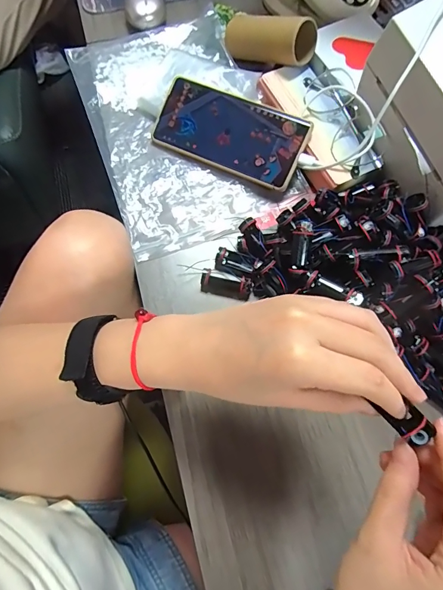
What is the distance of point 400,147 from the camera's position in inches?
14.58

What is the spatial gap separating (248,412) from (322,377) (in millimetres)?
158

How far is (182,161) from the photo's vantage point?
41.4 cm

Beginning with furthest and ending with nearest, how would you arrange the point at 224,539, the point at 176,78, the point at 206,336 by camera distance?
the point at 176,78 > the point at 224,539 > the point at 206,336

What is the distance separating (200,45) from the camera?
46.5 cm

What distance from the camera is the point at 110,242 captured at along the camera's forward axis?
0.346 meters

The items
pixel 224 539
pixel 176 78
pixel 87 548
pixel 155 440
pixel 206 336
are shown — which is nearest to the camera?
pixel 206 336

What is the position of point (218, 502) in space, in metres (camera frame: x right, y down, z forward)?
(-0.003, 0.172, 0.312)

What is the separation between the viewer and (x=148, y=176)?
0.408 metres

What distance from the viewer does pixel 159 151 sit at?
41.8cm

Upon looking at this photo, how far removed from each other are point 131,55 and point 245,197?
0.247 metres

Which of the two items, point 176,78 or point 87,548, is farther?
point 176,78

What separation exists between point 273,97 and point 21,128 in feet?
2.356

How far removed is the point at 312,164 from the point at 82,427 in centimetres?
35.8

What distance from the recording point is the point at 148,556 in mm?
452

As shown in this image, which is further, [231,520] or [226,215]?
[226,215]

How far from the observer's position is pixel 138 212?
390 mm

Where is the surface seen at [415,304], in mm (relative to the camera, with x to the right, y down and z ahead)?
(156, 7, 308)

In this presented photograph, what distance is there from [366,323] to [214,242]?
0.212 m

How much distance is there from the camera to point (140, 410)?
554 mm

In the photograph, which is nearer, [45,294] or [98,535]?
[45,294]

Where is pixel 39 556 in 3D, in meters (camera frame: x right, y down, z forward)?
(-0.158, 0.227, 0.322)

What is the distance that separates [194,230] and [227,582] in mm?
308
